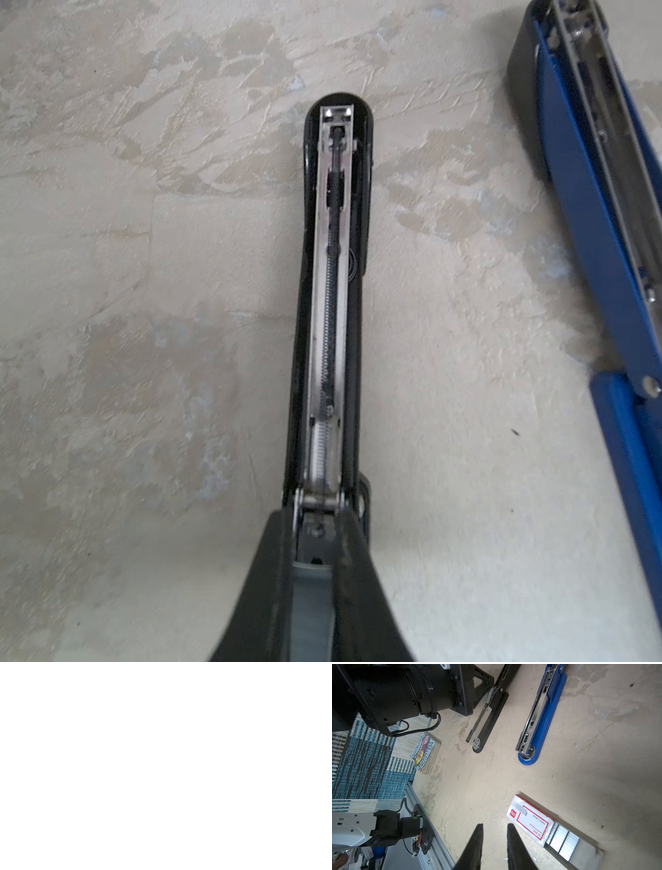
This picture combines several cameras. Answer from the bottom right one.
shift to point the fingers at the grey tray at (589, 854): right 4.4 inches and down 2.4 inches
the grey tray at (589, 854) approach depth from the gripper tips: 0.6 inches
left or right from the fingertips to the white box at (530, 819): right
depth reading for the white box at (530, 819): 7.0 inches
